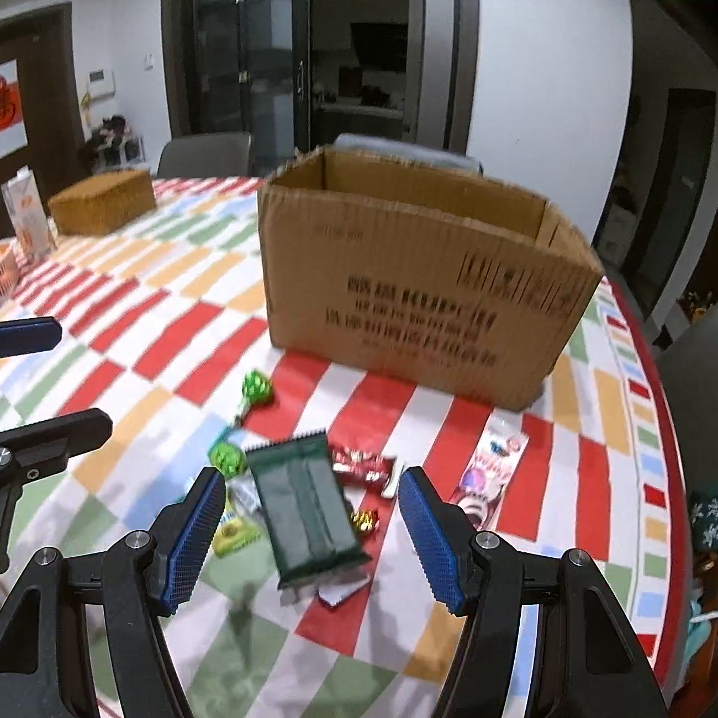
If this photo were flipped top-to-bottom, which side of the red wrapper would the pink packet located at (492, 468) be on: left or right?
Right.
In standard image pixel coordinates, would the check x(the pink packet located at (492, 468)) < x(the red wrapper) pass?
No.
